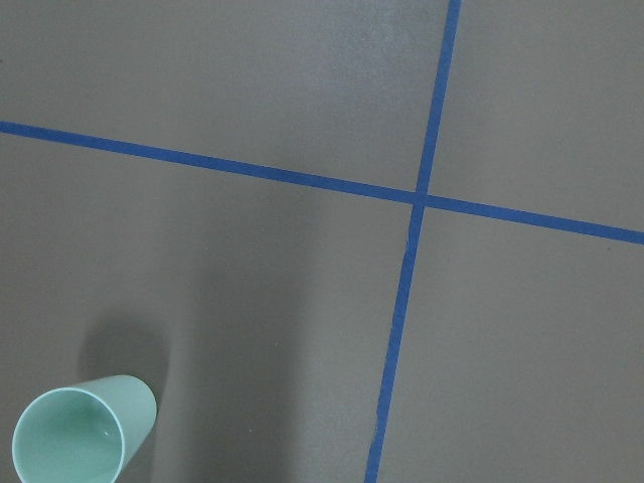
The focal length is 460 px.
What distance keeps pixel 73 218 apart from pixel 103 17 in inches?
7.00

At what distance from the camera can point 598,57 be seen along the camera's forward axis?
0.39 m

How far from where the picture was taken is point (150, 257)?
15.54 inches

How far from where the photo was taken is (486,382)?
0.39 m

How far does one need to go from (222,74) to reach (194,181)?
0.10 metres

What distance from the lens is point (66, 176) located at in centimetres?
39.9

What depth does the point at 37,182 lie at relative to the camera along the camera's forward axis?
39.9 cm

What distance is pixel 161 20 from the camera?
0.40 m

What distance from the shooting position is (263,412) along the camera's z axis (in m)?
0.39

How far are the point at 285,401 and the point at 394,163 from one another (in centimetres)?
22.1

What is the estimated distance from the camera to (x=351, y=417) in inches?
15.20

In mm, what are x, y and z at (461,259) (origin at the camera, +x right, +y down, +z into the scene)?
(117, 16, 390)

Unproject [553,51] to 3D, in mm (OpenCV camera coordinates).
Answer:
(198, -161, 395)

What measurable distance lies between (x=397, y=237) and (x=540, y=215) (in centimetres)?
12.1

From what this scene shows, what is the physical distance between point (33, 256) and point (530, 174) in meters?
0.43

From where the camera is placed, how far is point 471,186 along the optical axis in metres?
0.39

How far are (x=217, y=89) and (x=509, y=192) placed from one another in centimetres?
26.4

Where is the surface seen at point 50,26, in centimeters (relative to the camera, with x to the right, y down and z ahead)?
(-23.8, -18.7, 40.5)
